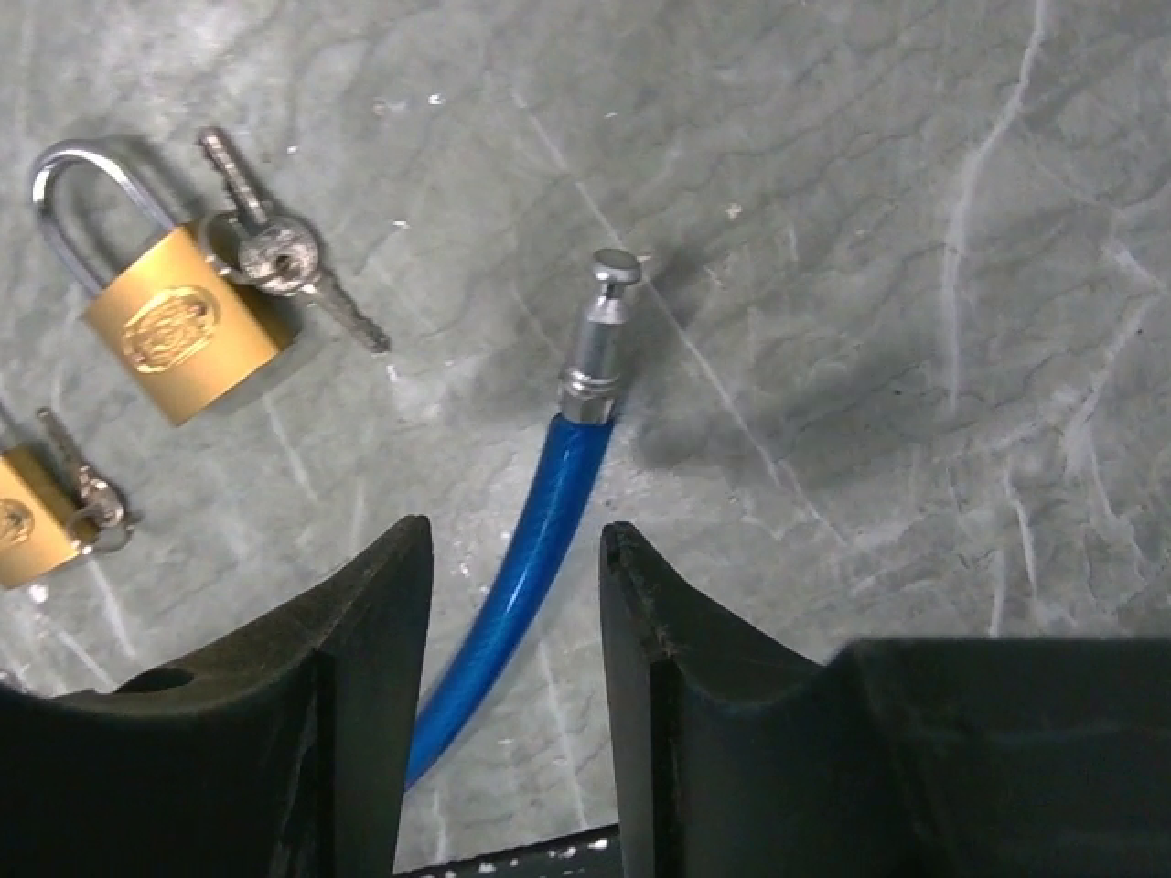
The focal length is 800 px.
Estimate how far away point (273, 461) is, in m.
0.188
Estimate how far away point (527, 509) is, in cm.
17.0
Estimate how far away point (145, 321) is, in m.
0.164
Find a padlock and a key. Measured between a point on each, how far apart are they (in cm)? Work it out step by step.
Padlock: at (182, 330), depth ≈ 16.3 cm
Key: at (284, 269), depth ≈ 16.1 cm
Difference in the image plane ≈ 2.5 cm
Depth difference = 16.3 − 16.1 = 0.2 cm
Straight-line distance = √(difference in the image plane² + depth difference²) = √(2.5² + 0.2²) = 2.5 cm
